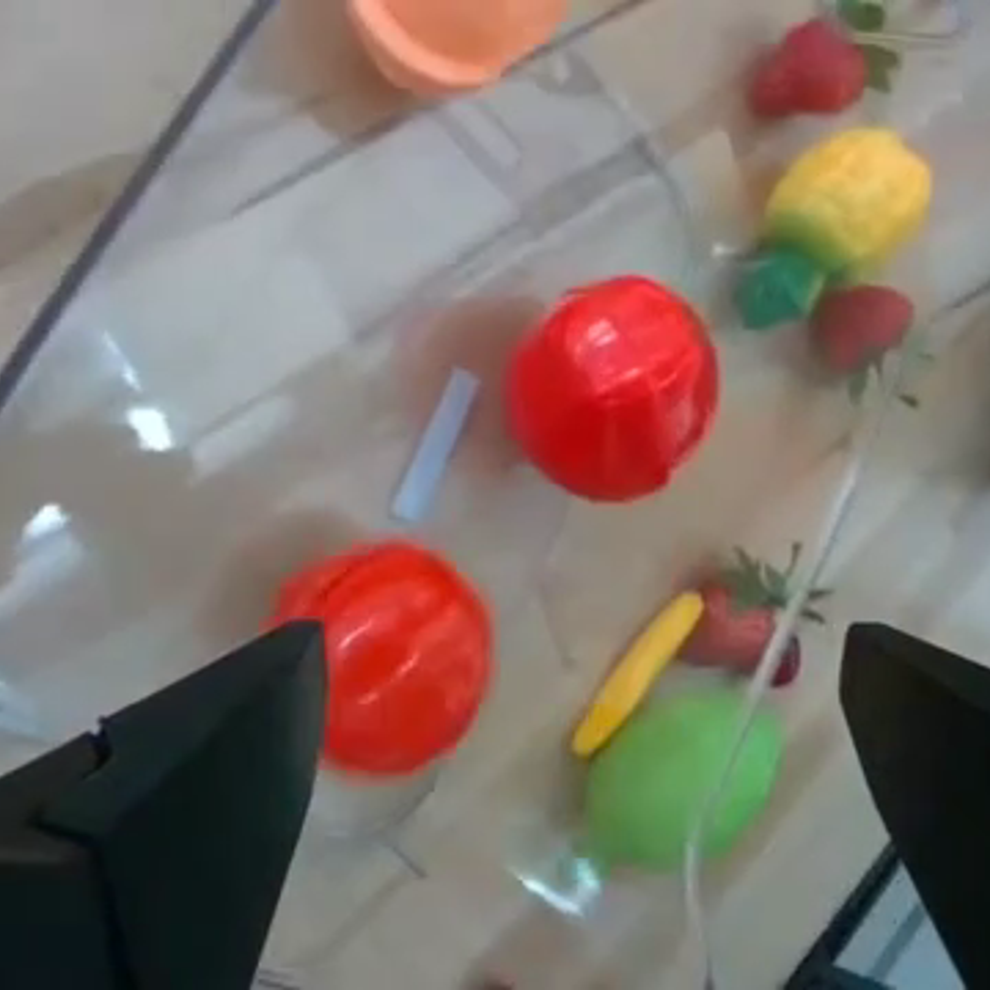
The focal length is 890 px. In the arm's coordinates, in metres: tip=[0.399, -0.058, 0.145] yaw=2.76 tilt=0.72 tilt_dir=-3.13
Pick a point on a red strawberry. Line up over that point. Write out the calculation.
Red strawberry: pixel (809, 81)
Going straight down, the gripper lands at: (202, 541)
Gap right in the picture ≈ 0.191 m
Gap up in the picture ≈ 0.140 m
Picture right, in the arm's axes = (cos(yaw), sin(yaw)) = (cos(2.76), sin(2.76)) = (-0.928, 0.372)
Picture up, in the arm's axes = (-sin(yaw), cos(yaw)) = (-0.372, -0.928)
Move = gap right * picture right + gap up * picture up = 0.191 * (-0.928, 0.372) + 0.140 * (-0.372, -0.928) = (-0.229, -0.059) m
Target = tip + move = (0.399, -0.058) + (-0.229, -0.059) = (0.170, -0.117) m
Length of the move = sqrt((-0.229)^2 + (-0.059)^2) = 0.236 m
Already lined up (within 0.02 m)? 0.236 >= 0.02, so no
